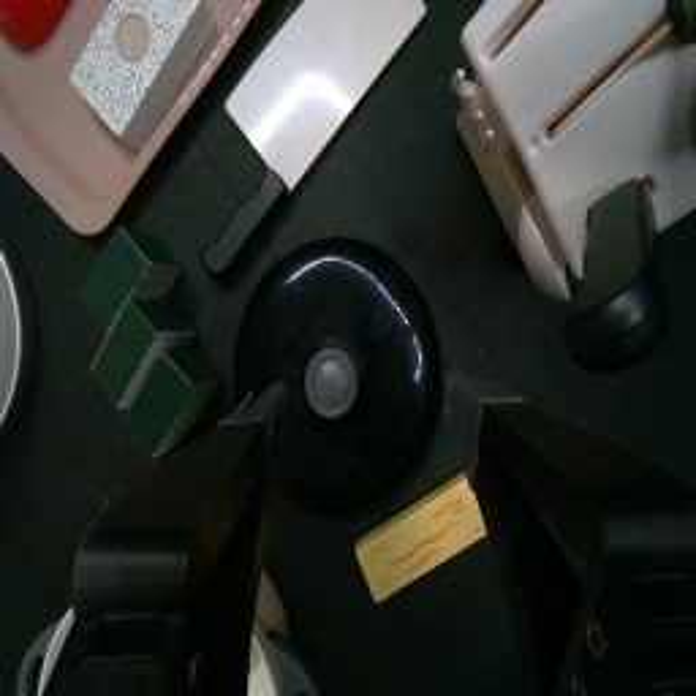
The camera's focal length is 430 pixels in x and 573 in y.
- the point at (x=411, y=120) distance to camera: 21.8 cm
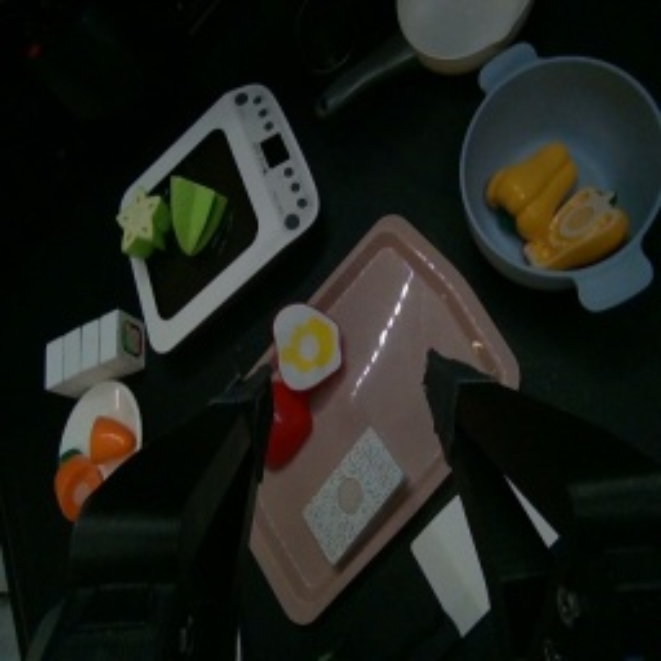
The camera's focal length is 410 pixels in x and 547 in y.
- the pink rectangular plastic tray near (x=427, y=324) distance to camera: 30.7 cm
